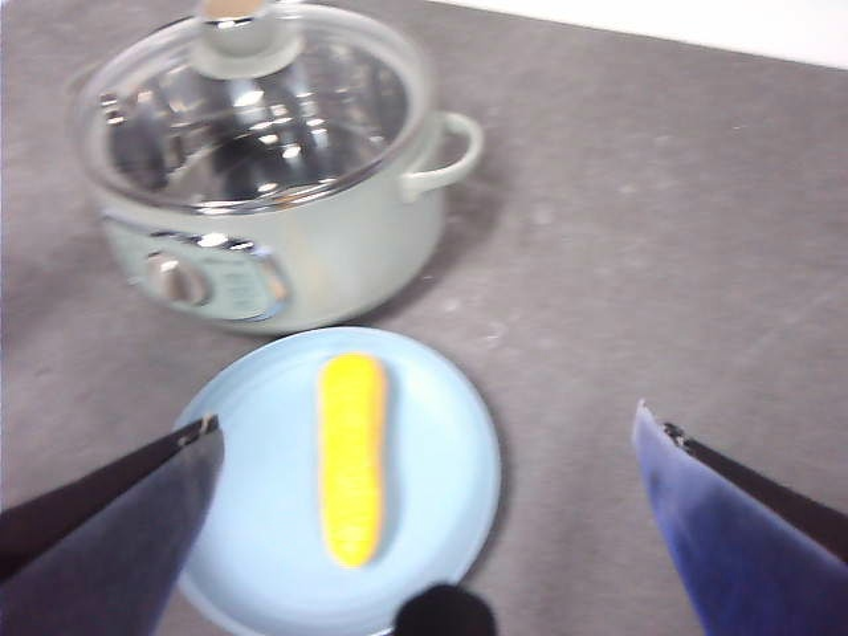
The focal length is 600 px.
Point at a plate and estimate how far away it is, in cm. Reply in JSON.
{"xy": [260, 575], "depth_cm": 33.3}
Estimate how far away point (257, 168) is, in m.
0.496
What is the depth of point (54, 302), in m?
0.468
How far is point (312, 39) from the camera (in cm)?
45.2
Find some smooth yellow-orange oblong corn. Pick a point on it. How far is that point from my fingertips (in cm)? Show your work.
Where the fingertips would meet: at (434, 431), depth ≈ 13.4 cm
Smooth yellow-orange oblong corn: at (351, 384), depth ≈ 36.9 cm
Forward = object depth - fingertip depth = 36.9 - 13.4 = 23.5 cm
Right of the fingertips ≈ -5.1 cm
Down from the fingertips ≈ 1.7 cm
Distance = sqrt(forward^2 + right^2 + down^2) = sqrt(23.5^2 + (-5.1)^2 + 1.7^2) = 24.1 cm
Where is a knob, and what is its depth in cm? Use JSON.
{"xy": [175, 278], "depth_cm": 35.9}
